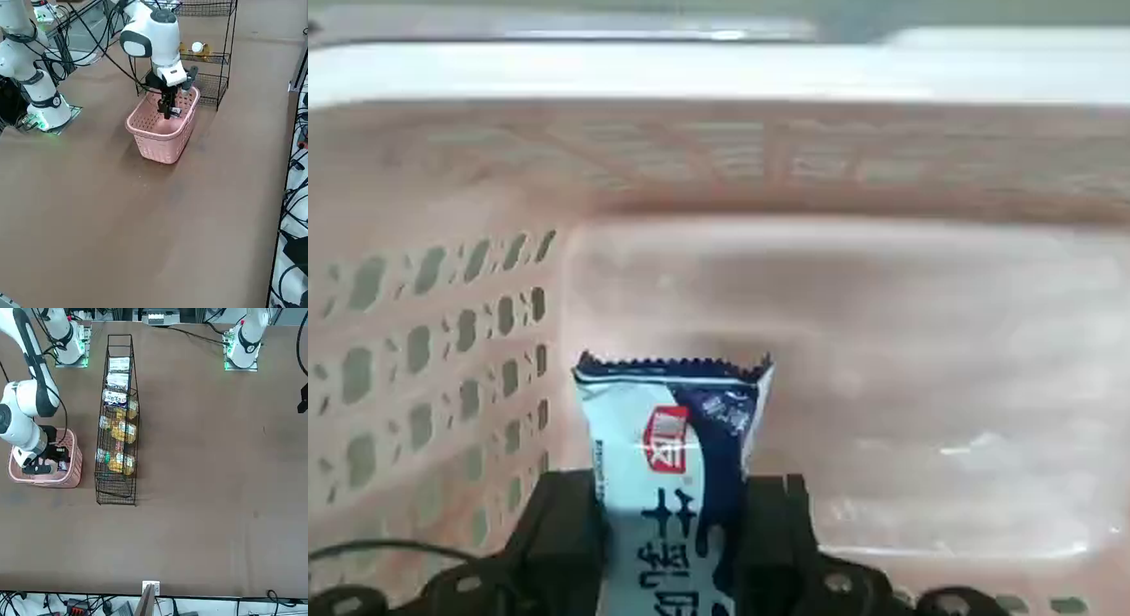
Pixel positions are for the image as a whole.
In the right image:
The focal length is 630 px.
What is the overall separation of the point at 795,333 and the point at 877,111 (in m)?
0.170

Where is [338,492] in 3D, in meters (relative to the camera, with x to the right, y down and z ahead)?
(-0.087, 0.042, 0.141)

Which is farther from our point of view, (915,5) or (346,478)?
(915,5)

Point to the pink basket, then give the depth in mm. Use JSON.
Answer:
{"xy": [390, 318], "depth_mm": 151}

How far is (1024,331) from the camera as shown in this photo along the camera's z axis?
0.800 feet

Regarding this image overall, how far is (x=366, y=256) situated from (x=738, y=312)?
0.473 ft

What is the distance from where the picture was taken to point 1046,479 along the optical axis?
254 millimetres

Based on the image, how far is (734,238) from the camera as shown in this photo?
0.245 m

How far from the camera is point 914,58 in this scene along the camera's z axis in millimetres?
80

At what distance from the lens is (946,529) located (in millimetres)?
261

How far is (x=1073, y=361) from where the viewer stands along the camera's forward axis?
0.244m

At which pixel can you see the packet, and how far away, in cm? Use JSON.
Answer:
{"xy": [672, 519], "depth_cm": 12.5}

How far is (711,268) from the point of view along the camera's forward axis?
0.814ft

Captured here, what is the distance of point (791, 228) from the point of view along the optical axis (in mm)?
243

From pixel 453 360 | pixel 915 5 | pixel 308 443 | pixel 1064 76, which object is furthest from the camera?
pixel 915 5

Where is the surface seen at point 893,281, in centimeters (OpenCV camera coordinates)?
(6.8, -1.0, 24.4)

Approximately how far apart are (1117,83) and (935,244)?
16.5cm

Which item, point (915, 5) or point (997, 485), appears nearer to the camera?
point (915, 5)

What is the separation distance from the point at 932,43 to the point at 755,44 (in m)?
0.023
